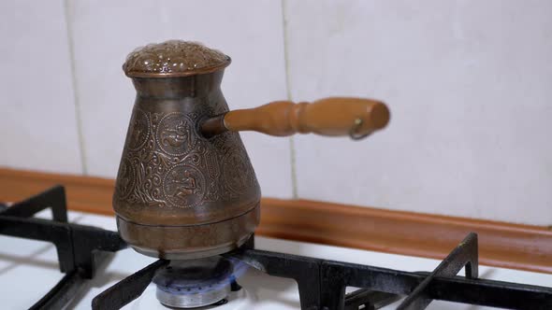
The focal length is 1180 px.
1. In the real world, how long is the pot neck?
A: 1.9 centimeters B: 3.4 centimeters C: 10.6 centimeters D: 6.0 centimeters
D
2. So how far away from us is the copper turkish coffee pot in this picture?
A: 39.7 centimeters B: 82.2 centimeters C: 9.2 centimeters D: 19.2 centimeters
B
